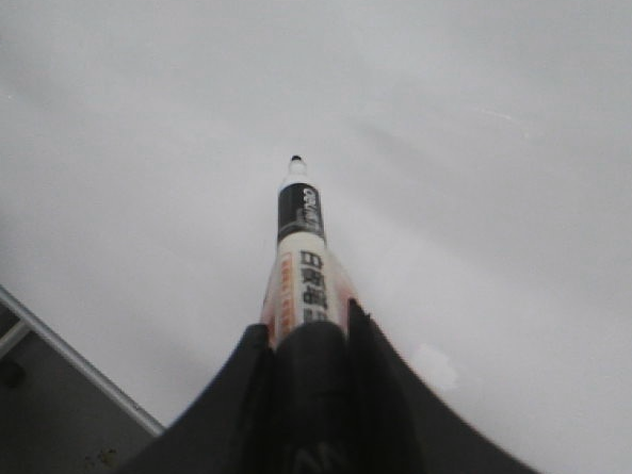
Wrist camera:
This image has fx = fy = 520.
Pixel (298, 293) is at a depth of 12.0 cm.
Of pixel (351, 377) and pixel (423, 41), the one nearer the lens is pixel (351, 377).
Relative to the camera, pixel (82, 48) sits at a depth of 35.9 cm.
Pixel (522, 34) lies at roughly 22.3 cm from the camera.
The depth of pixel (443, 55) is 24.0 cm.
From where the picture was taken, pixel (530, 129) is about 23.2 cm away.
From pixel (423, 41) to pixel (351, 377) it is 19.6 cm.
